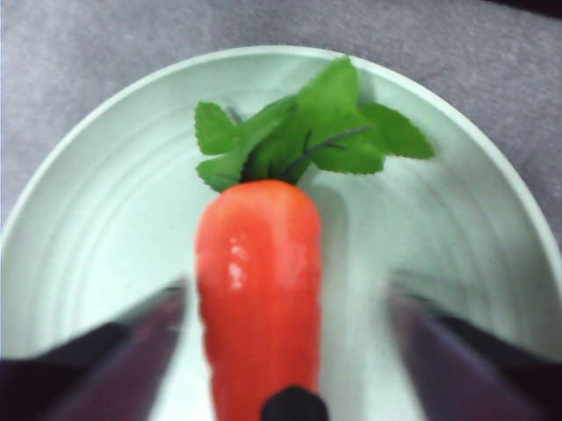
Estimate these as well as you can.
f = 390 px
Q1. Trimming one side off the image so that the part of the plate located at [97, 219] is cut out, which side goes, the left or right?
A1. left

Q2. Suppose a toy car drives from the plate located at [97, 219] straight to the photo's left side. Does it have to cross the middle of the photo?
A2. no

